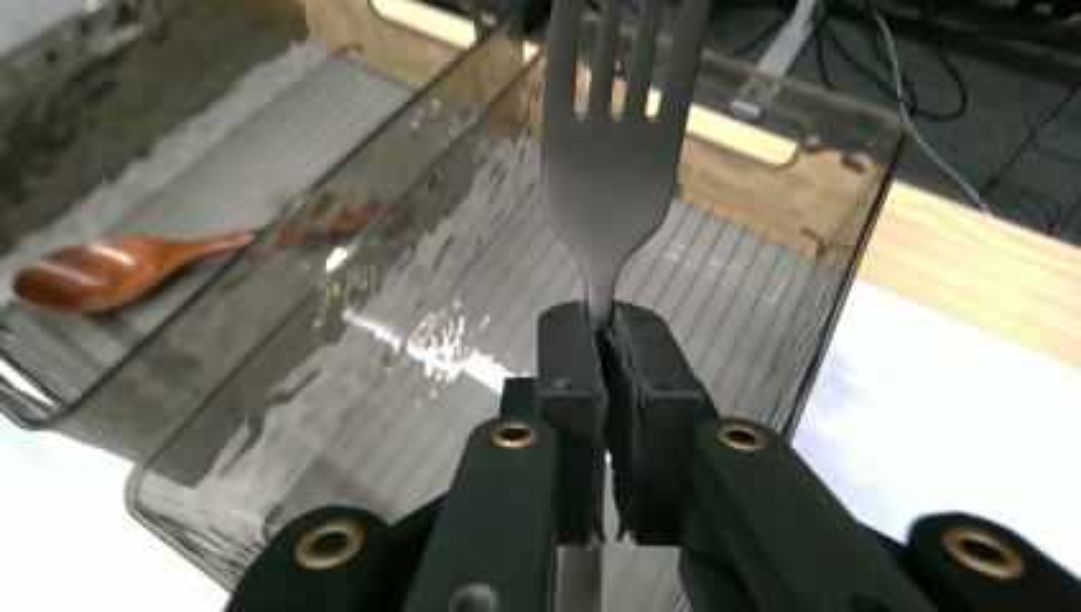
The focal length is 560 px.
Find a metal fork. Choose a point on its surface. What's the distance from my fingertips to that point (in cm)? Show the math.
Where the fingertips would meet: at (583, 338), depth ≈ 11.2 cm
Metal fork: at (610, 154), depth ≈ 8.3 cm
Forward = object depth − fingertip depth = 8.3 − 11.2 = -2.9 cm
Right of the fingertips ≈ 0.2 cm
Down from the fingertips ≈ -2.9 cm
Straight-line distance = √(forward² + right² + down²) = √((-2.9)² + 0.2² + (-2.9)²) = 4.1 cm
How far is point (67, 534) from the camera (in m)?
0.22
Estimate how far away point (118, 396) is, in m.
0.17
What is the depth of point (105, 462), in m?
0.23
